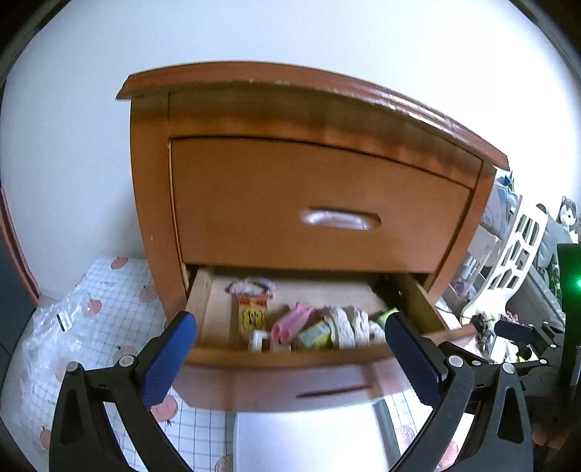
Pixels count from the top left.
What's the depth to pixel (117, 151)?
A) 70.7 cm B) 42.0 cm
B
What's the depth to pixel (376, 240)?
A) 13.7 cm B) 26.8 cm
B
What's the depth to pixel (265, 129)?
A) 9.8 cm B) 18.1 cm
B
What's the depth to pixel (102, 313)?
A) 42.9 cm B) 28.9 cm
A
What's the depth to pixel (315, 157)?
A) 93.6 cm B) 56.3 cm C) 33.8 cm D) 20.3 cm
D
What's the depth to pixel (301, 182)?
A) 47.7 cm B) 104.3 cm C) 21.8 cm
C
